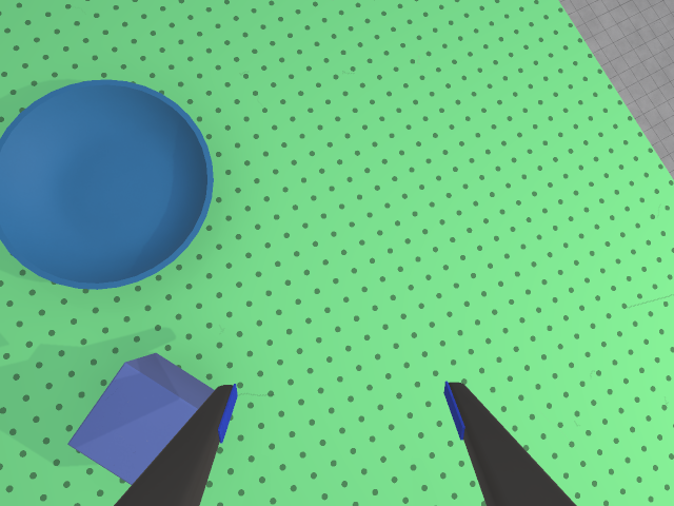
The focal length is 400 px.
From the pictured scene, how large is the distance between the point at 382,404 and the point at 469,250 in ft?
0.33

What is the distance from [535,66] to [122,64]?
25.0 cm

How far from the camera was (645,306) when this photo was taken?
0.24m

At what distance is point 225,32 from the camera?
0.782ft

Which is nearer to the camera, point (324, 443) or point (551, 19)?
point (324, 443)

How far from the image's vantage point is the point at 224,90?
0.23 m

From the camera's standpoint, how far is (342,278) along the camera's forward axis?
224 mm

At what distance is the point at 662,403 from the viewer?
9.07 inches

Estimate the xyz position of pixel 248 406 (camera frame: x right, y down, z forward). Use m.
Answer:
(-0.047, 0.081, 0.211)

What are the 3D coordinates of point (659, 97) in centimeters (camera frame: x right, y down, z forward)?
(95.7, -46.1, 118.7)

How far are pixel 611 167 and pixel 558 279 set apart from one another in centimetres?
8.1

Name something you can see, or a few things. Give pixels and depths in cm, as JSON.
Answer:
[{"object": "block", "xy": [139, 415], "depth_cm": 17.0}, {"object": "bowl", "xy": [102, 183], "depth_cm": 21.6}]

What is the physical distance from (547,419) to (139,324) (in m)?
0.23

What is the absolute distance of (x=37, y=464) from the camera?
199 mm

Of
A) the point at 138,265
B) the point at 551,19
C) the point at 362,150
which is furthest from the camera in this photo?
the point at 551,19

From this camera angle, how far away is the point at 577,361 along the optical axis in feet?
0.75

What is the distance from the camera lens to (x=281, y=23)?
242 mm
